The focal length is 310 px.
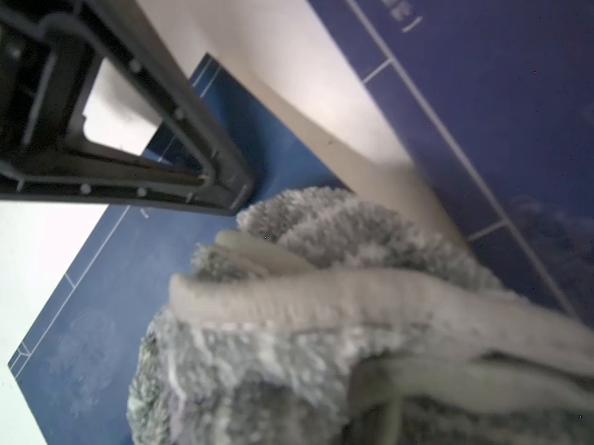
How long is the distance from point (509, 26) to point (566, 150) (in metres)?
0.031

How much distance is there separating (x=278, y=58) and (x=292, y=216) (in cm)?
5.4

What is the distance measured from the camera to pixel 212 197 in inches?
3.64

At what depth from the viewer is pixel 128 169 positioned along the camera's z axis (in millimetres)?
83

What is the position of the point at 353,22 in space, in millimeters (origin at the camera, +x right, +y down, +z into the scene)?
(16, -57, 95)

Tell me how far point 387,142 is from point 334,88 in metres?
0.023

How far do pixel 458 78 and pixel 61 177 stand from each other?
109 millimetres

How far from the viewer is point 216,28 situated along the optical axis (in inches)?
4.39

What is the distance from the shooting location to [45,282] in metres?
0.152

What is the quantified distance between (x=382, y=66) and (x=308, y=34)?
26 mm

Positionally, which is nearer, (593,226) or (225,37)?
(593,226)

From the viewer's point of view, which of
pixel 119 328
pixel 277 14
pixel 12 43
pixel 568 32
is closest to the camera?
pixel 12 43

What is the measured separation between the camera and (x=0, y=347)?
0.173 metres

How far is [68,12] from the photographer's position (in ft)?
0.199

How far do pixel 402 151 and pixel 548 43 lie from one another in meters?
0.037

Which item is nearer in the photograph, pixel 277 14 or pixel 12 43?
pixel 12 43

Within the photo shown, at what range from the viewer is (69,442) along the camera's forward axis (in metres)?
0.143

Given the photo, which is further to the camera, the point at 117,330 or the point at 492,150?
the point at 117,330

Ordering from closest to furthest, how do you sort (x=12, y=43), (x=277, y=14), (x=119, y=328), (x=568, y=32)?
(x=12, y=43) → (x=568, y=32) → (x=277, y=14) → (x=119, y=328)

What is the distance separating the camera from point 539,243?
0.086m

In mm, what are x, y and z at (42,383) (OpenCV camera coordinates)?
(-142, 84, 151)

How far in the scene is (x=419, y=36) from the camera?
0.090m

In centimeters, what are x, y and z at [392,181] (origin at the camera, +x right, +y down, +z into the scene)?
(2.7, -1.1, 9.4)
